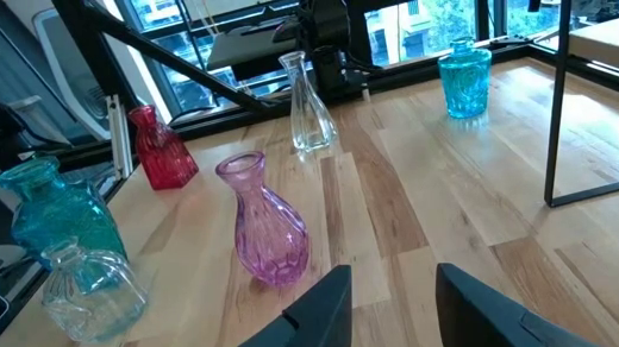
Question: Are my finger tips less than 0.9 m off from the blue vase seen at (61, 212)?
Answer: yes

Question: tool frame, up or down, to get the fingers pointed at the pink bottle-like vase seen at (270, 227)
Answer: Go down.

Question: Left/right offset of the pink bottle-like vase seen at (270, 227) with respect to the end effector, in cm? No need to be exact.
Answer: Best guess: 8 cm left.

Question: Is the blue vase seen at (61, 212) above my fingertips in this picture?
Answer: Yes.

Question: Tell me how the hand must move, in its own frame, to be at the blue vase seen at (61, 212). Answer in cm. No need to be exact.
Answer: Go 27 cm left, 6 cm down and 21 cm forward.

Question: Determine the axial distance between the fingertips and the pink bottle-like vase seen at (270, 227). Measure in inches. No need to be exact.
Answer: Estimated 7 in.

